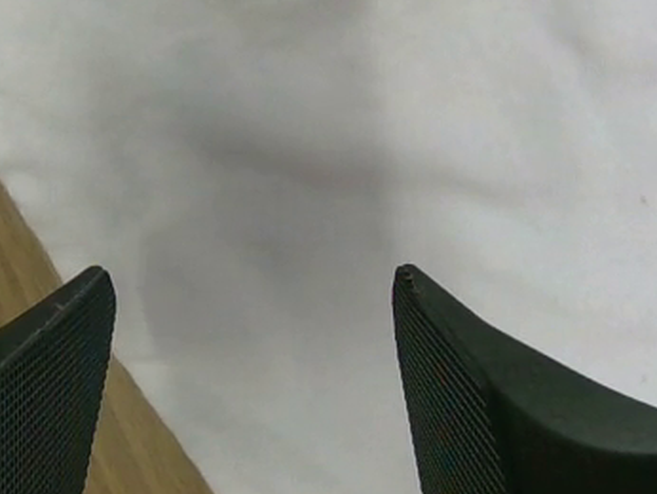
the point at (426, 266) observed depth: 17.5 cm
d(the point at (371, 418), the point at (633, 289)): 7.1 cm
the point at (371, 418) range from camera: 19.3 cm
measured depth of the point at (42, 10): 14.1 cm
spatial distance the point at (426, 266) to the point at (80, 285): 7.9 cm
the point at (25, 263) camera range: 16.7 cm
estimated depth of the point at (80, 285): 13.3 cm
